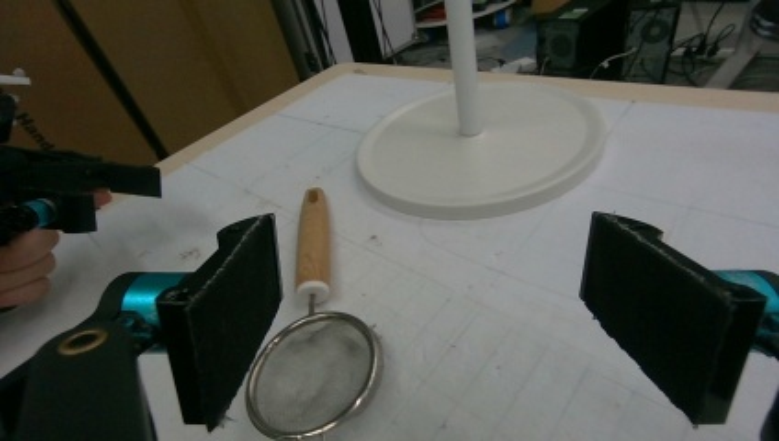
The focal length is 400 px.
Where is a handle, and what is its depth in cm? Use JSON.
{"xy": [313, 278], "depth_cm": 24.2}
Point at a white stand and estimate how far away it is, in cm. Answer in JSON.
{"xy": [447, 169], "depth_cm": 31.3}
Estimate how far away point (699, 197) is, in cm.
24.5
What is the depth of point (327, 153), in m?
0.407
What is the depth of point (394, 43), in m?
2.384
